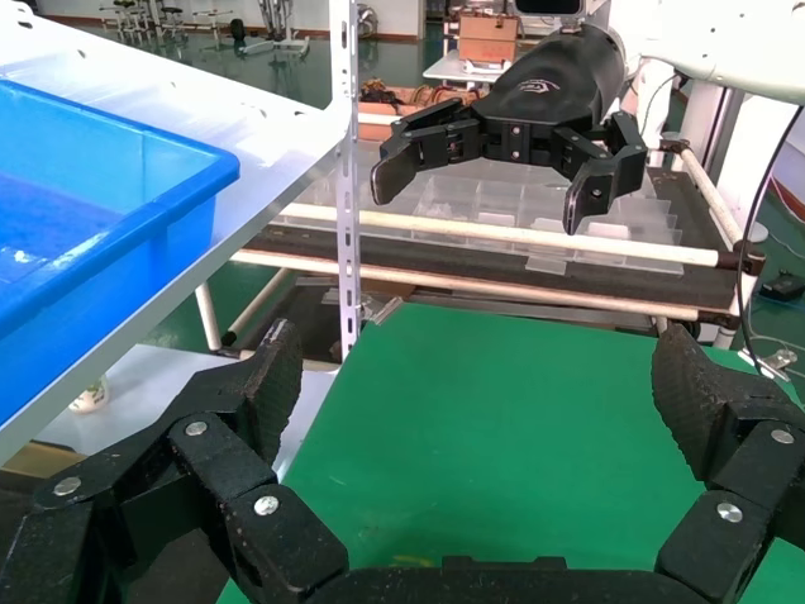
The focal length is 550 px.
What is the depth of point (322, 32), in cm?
520.1
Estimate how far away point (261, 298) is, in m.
1.602
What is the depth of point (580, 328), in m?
0.846
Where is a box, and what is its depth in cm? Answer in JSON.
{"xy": [487, 32], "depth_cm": 291.5}
